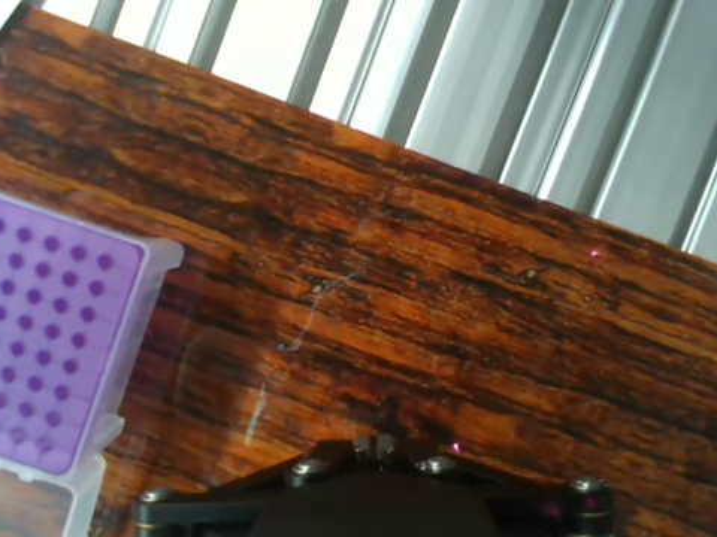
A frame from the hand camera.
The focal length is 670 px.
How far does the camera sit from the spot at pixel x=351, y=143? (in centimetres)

26.2

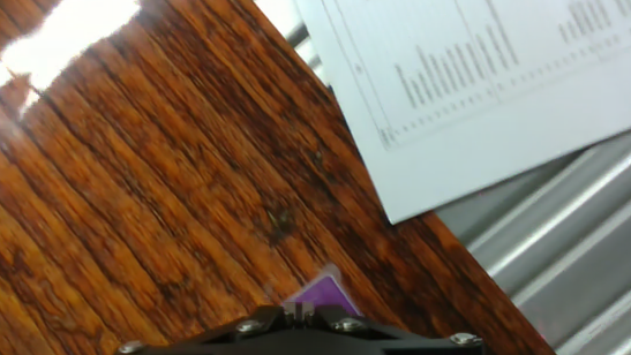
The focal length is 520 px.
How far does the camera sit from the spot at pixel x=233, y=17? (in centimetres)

32.5

